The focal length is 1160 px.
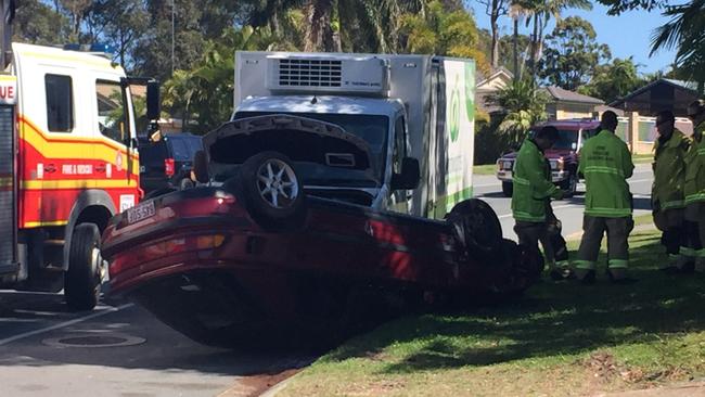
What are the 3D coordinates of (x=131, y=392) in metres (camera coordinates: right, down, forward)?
(-1.70, 1.50, 8.96)

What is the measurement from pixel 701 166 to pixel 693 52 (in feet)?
9.80

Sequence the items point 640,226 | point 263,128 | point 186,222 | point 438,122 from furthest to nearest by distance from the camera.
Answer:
point 640,226
point 438,122
point 263,128
point 186,222

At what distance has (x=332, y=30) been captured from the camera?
39.8 metres

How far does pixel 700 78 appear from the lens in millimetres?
9492

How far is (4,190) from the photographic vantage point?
1126 centimetres

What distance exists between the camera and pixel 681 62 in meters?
9.55

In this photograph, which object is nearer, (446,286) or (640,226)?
(446,286)

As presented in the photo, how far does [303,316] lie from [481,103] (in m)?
50.7

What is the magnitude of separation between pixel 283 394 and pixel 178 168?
58.4 feet

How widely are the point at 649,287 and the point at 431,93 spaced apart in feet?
12.1

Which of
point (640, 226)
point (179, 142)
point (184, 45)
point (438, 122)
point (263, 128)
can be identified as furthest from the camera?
point (184, 45)

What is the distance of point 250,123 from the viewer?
36.6ft

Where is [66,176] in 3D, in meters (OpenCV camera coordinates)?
(-3.03, -0.24, 12.32)

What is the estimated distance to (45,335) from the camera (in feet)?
37.6

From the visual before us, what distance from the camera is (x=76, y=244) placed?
41.4 feet

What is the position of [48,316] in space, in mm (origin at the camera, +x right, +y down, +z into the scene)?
(-3355, 1298, 12797)

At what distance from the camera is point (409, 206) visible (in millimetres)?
12797

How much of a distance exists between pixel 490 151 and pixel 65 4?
112 feet

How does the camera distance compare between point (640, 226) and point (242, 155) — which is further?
point (640, 226)

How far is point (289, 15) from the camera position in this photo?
47.2 m

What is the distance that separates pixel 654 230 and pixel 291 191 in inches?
466

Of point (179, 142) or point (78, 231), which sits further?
point (179, 142)
